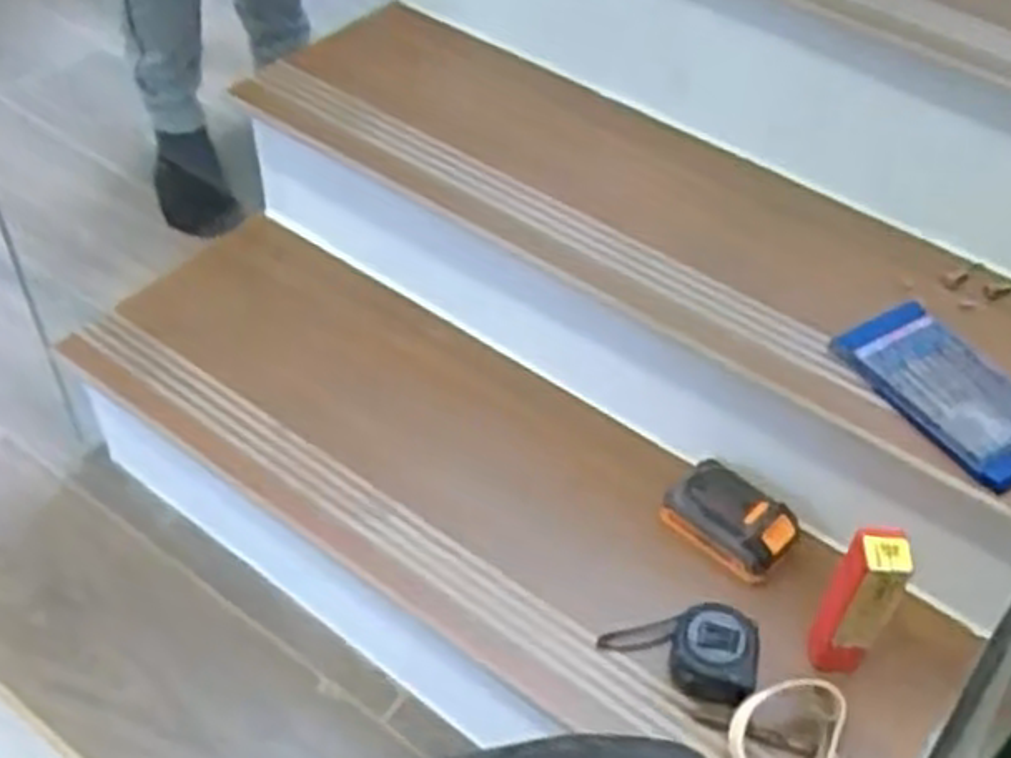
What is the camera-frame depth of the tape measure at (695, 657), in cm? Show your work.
Edge pixels: (603, 633), (737, 706)
True size parallel to the image plane ~ 12.8 cm
Size in pixels = sqrt((737 - 603)**2 + (706 - 633)**2) = 153 px
Focal length ~ 1140 px
Distance = focal length * true size / size in pixels = 1140 * 12.8 / 153 = 95.4 cm
